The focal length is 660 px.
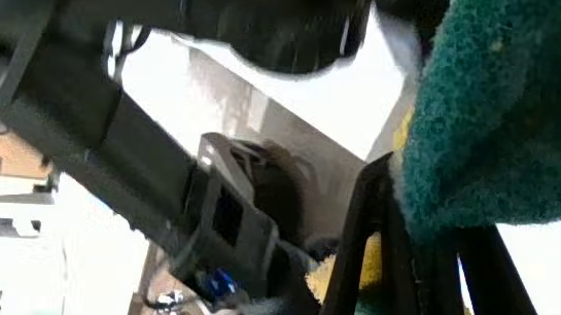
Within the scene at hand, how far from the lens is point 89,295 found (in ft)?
4.87

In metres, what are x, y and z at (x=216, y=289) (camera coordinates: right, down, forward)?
(-0.056, 0.117, 0.586)

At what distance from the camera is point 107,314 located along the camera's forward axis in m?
1.40

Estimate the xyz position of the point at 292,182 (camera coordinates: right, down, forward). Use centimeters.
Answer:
(4.5, 9.2, 235.7)

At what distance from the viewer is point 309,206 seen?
2244 millimetres

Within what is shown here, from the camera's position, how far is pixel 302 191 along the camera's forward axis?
229.7 centimetres

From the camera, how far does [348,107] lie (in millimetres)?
712

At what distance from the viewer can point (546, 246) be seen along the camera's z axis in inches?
18.24

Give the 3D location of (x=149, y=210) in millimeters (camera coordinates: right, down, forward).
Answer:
(-97, 40, 505)

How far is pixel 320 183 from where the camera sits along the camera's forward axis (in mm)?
2207

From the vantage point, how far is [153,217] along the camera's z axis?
0.51 meters

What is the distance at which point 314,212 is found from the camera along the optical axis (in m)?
2.21
